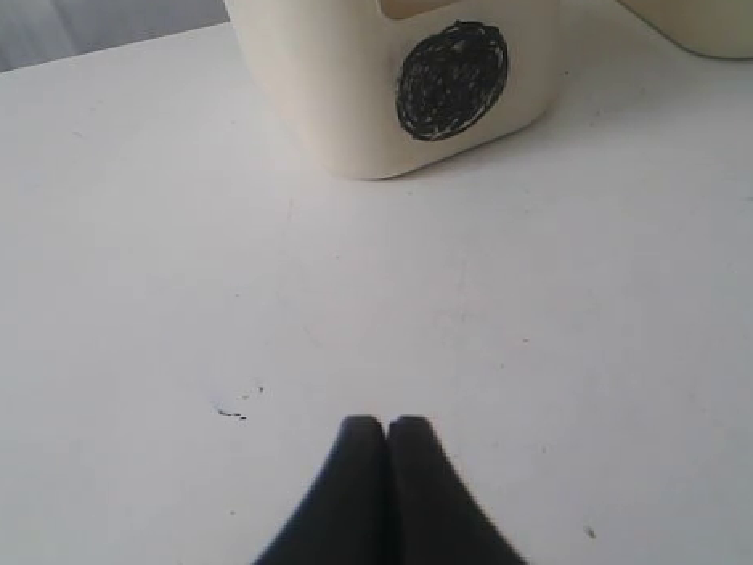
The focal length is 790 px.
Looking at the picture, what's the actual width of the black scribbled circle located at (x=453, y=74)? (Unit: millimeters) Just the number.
68
